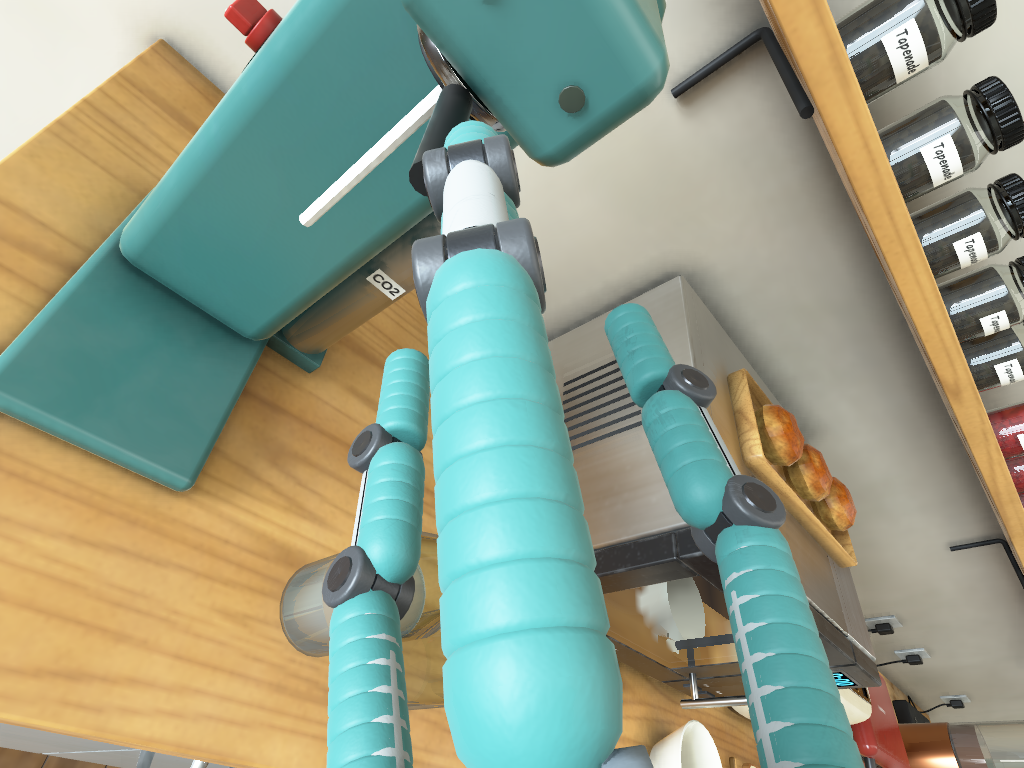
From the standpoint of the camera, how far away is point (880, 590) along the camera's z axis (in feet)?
4.896

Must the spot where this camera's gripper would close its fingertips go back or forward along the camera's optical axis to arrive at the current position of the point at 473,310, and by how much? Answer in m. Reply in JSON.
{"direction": "back", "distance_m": 0.105}

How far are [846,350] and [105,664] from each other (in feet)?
3.085

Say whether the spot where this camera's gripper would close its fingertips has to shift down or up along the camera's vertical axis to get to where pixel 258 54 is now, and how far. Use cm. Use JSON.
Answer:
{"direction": "up", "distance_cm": 17.3}

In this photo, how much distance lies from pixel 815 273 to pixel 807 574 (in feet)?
1.265

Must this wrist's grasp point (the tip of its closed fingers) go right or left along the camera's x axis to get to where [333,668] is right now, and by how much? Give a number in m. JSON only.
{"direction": "left", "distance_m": 0.036}

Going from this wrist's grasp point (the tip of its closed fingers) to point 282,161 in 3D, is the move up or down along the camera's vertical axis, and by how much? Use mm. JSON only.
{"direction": "up", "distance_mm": 123}

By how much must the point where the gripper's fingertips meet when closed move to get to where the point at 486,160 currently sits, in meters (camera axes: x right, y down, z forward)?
(-0.004, -0.021, -0.061)

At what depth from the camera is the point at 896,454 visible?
104.4 cm

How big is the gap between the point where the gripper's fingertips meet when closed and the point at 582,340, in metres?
0.653

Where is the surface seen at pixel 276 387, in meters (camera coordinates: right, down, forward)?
(-0.229, 0.003, 0.557)

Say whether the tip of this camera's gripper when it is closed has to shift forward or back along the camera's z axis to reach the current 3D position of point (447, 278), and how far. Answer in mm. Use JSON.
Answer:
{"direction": "back", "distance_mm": 99}

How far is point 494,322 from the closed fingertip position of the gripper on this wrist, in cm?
10.7

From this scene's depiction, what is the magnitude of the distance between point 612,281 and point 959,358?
402 millimetres

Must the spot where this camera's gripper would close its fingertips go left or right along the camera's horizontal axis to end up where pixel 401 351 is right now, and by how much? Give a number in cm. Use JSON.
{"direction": "left", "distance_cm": 3.6}

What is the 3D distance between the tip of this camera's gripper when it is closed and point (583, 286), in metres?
0.659

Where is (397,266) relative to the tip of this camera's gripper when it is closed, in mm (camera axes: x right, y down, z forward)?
(-94, -75, 301)

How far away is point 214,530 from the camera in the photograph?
0.464 meters

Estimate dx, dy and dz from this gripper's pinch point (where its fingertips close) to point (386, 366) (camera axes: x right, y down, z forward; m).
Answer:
(-0.040, 0.017, 0.017)

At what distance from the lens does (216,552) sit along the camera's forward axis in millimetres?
459
